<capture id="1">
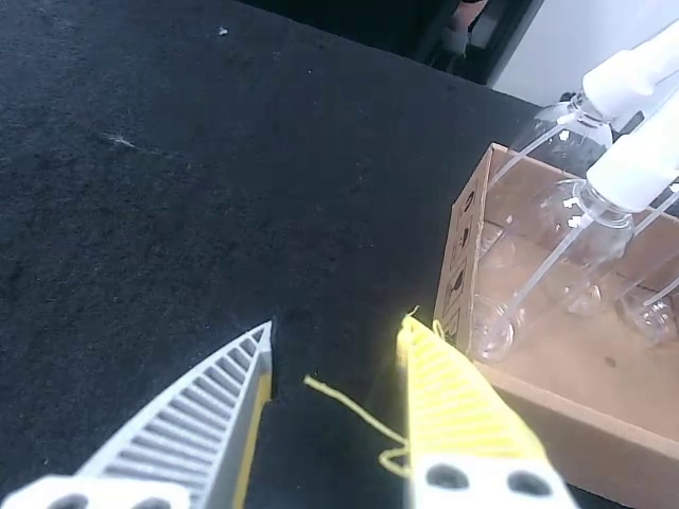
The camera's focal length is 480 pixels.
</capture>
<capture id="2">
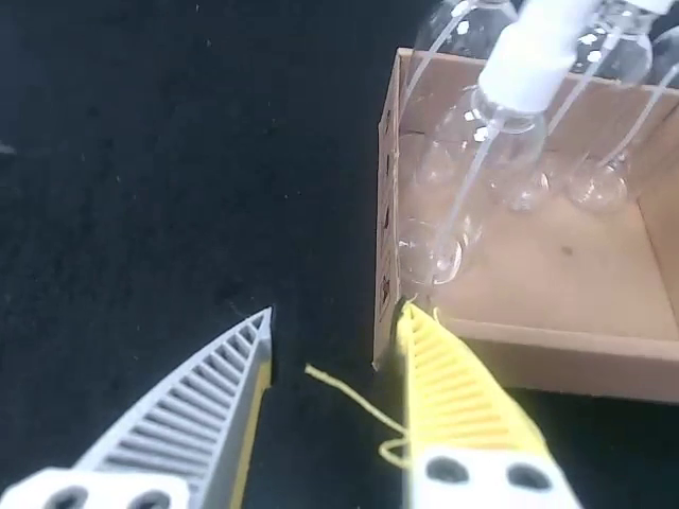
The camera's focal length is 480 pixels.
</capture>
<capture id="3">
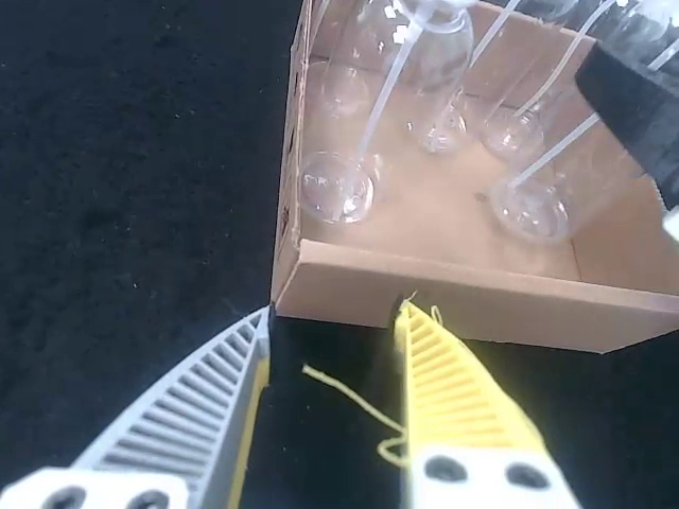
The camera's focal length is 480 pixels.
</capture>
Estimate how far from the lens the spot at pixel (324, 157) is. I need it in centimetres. 21.8
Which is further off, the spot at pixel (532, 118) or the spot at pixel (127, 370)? spot at pixel (532, 118)
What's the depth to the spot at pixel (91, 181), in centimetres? 19.1
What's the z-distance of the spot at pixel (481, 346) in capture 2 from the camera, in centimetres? 16.2
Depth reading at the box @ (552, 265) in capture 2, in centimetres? 24.0
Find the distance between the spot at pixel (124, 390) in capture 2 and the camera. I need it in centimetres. 18.9
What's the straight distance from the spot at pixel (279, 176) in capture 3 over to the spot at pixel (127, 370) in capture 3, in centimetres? 10.1
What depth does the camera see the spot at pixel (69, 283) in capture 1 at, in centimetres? 21.3
